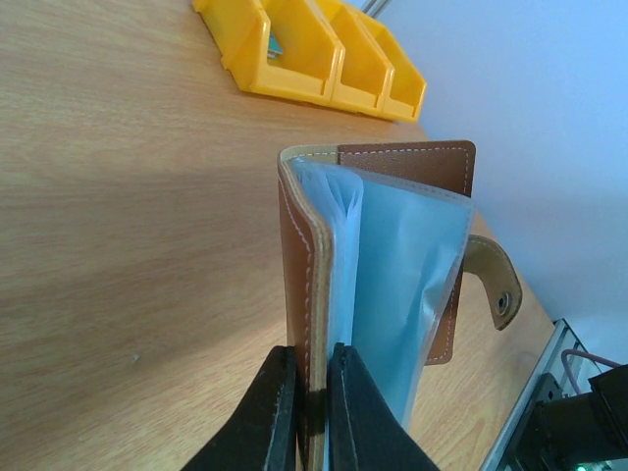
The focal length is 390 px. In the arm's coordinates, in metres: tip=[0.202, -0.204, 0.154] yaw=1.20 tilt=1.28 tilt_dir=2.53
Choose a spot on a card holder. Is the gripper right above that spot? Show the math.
Card holder: at (376, 216)
Going straight down, the gripper lands at: (122, 468)
Offset right in the image ≈ 0.011 m
Offset up in the image ≈ 0.048 m
Image right, in the arm's axes = (cos(yaw), sin(yaw)) = (cos(1.20), sin(1.20)) = (0.362, 0.932)
Image up, in the arm's axes = (-sin(yaw), cos(yaw)) = (-0.932, 0.362)
Move = offset right · image right + offset up · image up = 0.011 · (0.362, 0.932) + 0.048 · (-0.932, 0.362) = (-0.041, 0.028) m
Goal = tip + move = (0.202, -0.204) + (-0.041, 0.028) = (0.161, -0.176) m
Distance to move = √((-0.041)² + 0.028²) = 0.050 m
Lined up (within 0.02 m)? 0.050 ≥ 0.02, so no
